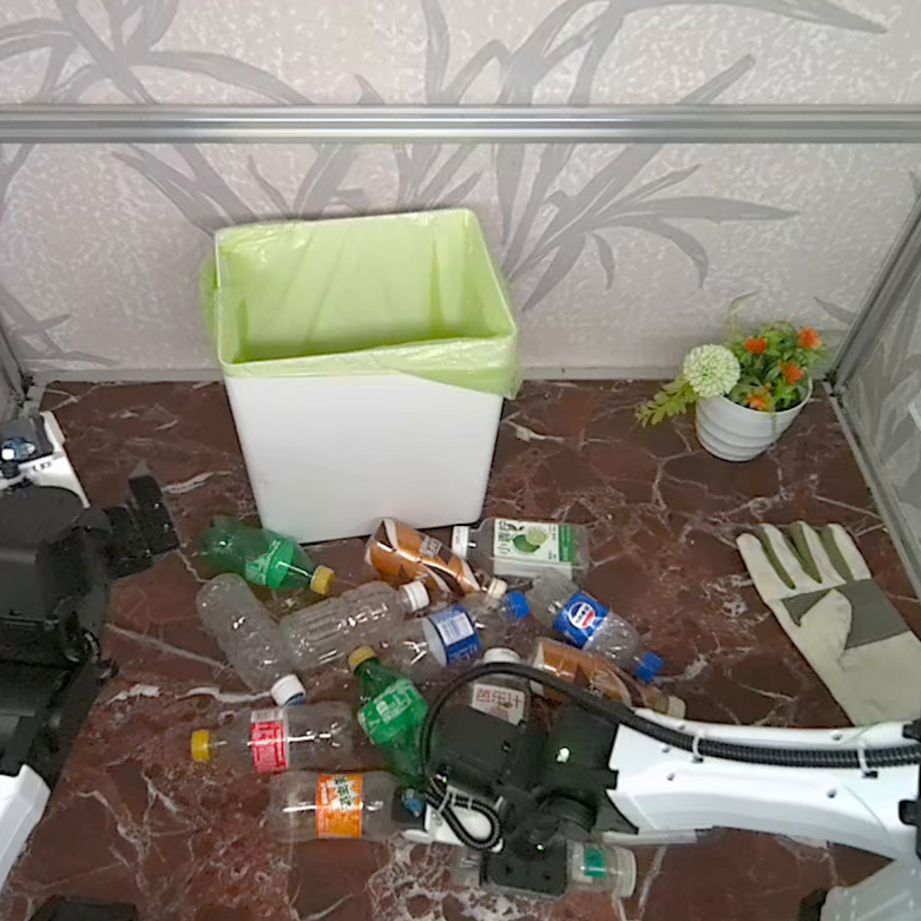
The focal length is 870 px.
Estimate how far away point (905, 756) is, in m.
0.46
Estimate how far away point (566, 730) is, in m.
0.60
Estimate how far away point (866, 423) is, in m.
1.24
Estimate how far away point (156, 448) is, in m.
1.16
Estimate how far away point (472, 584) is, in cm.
98.3
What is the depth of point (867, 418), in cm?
124.6
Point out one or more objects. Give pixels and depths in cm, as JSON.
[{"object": "white pot with flowers", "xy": [739, 392], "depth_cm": 104.6}]
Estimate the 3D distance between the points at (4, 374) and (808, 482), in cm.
111.1
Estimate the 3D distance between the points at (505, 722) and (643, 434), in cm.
62.9
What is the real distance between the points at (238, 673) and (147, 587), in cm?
17.8
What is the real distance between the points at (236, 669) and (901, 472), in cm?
90.8
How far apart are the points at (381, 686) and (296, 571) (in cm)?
16.5
